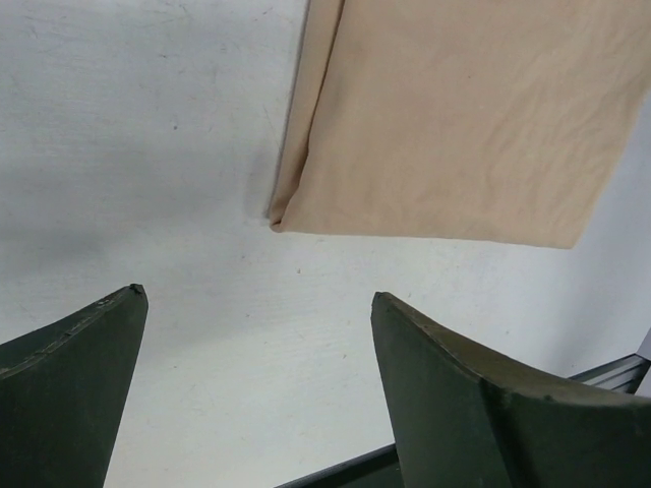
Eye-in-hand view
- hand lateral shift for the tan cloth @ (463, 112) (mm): right by 115
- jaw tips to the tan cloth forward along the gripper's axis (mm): 142
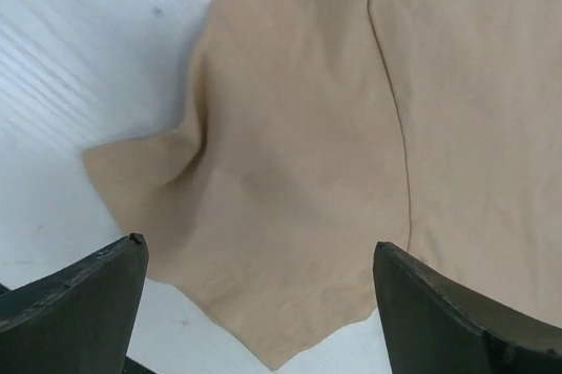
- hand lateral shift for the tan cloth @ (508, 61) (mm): right by 132
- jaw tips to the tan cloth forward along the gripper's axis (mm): 132
